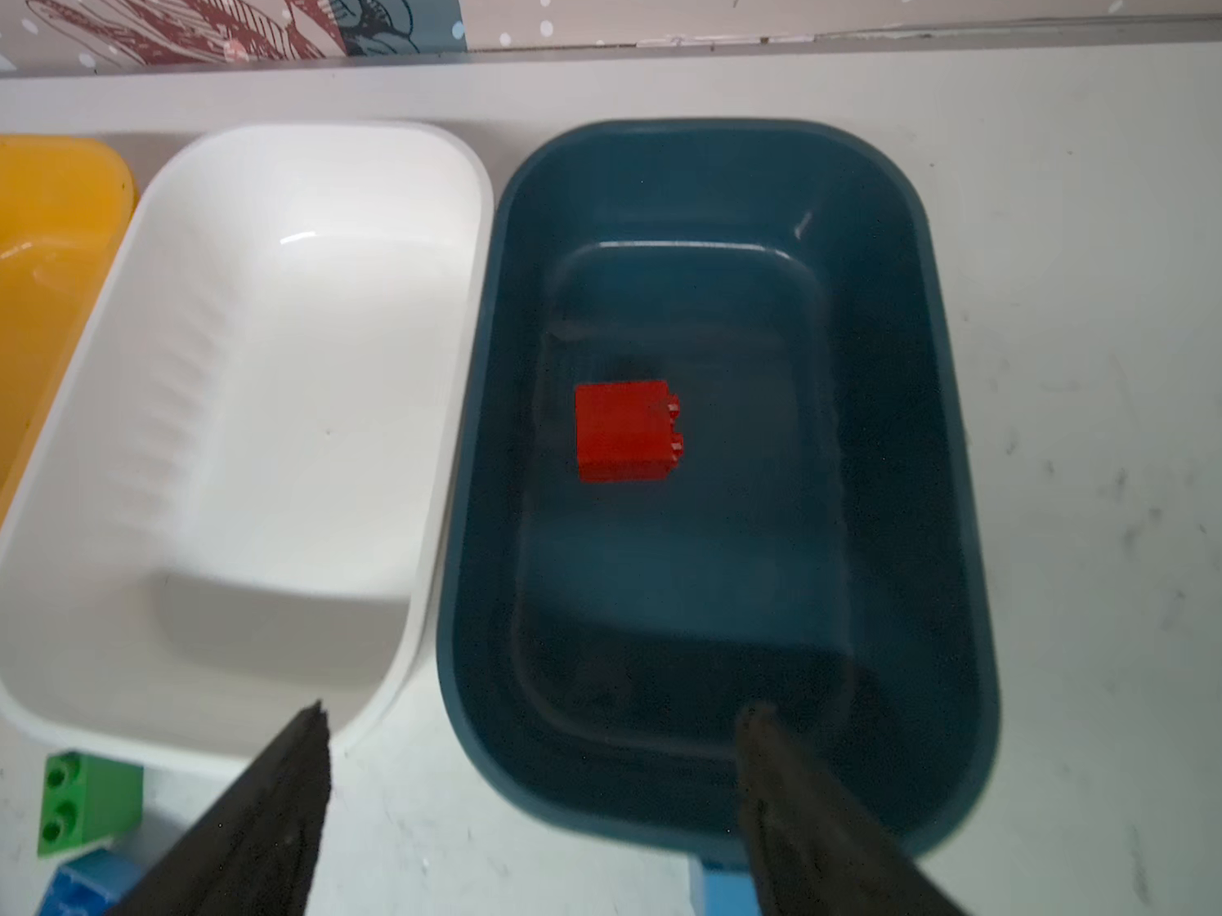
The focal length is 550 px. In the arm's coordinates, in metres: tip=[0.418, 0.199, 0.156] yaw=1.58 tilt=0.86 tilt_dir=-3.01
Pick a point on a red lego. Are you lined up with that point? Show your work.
Red lego: pixel (628, 432)
Where the gripper would land, going straight down: (579, 688)
Gap right in the picture ~ 0.025 m
Gap up in the picture ~ 0.090 m
Picture right, in the arm's axes = (cos(yaw), sin(yaw)) = (cos(1.58), sin(1.58)) = (-0.009, 1.000)
Picture up, in the arm's axes = (-sin(yaw), cos(yaw)) = (-1.000, -0.009)
Move = gap right * picture right + gap up * picture up = 0.025 * (-0.009, 1.000) + 0.090 * (-1.000, -0.009) = (-0.090, 0.024) m
Target = tip + move = (0.418, 0.199) + (-0.090, 0.024) = (0.328, 0.223) m
Distance to move = sqrt((-0.090)**2 + 0.024**2) = 0.093 m
Lined up (within 0.02 m)? 0.093 >= 0.02, so no
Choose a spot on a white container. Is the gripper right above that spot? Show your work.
White container: pixel (280, 410)
Where the gripper would land, going straight down: (579, 688)
Gap right in the picture ~ -0.144 m
Gap up in the picture ~ 0.118 m
Picture right, in the arm's axes = (cos(yaw), sin(yaw)) = (cos(1.58), sin(1.58)) = (-0.009, 1.000)
Picture up, in the arm's axes = (-sin(yaw), cos(yaw)) = (-1.000, -0.009)
Move = gap right * picture right + gap up * picture up = -0.144 * (-0.009, 1.000) + 0.118 * (-1.000, -0.009) = (-0.117, -0.145) m
Target = tip + move = (0.418, 0.199) + (-0.117, -0.145) = (0.301, 0.054) m
Distance to move = sqrt((-0.117)**2 + (-0.145)**2) = 0.186 m
Lined up (within 0.02 m)? 0.186 >= 0.02, so no
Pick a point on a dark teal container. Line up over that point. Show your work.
Dark teal container: pixel (945, 361)
Where the gripper would land, going straight down: (579, 688)
Gap right in the picture ~ 0.131 m
Gap up in the picture ~ 0.097 m
Picture right, in the arm's axes = (cos(yaw), sin(yaw)) = (cos(1.58), sin(1.58)) = (-0.009, 1.000)
Picture up, in the arm's axes = (-sin(yaw), cos(yaw)) = (-1.000, -0.009)
Move = gap right * picture right + gap up * picture up = 0.131 * (-0.009, 1.000) + 0.097 * (-1.000, -0.009) = (-0.098, 0.130) m
Target = tip + move = (0.418, 0.199) + (-0.098, 0.130) = (0.320, 0.329) m
Distance to move = sqrt((-0.098)**2 + 0.130**2) = 0.163 m
Already lined up (within 0.02 m)? 0.163 >= 0.02, so no
